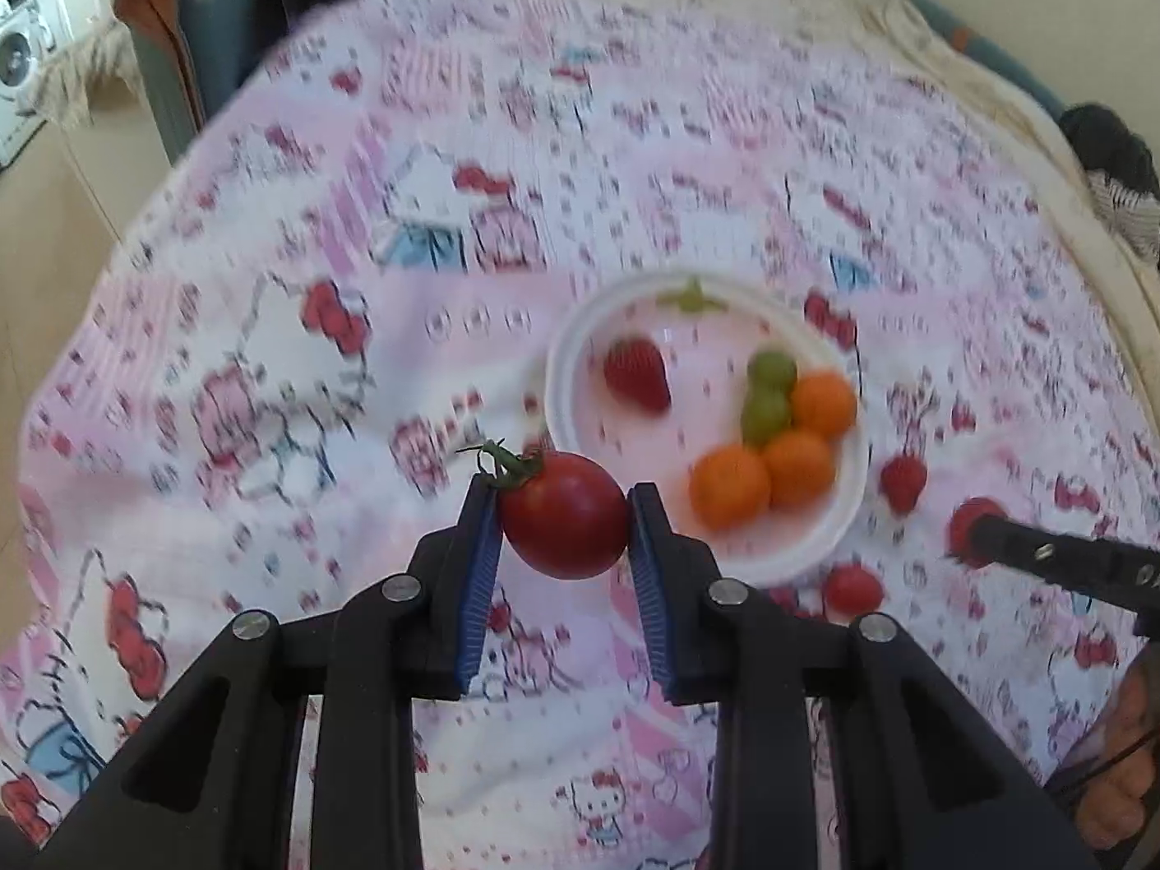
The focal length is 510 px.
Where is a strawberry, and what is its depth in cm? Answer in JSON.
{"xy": [635, 374], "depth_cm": 26.7}
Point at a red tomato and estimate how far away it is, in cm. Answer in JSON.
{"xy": [564, 515], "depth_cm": 10.7}
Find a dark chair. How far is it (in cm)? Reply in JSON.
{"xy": [231, 4], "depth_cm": 29.7}
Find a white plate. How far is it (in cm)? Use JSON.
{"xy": [798, 547], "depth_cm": 23.4}
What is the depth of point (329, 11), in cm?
36.1
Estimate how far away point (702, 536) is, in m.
0.241
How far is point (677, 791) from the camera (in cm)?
15.3
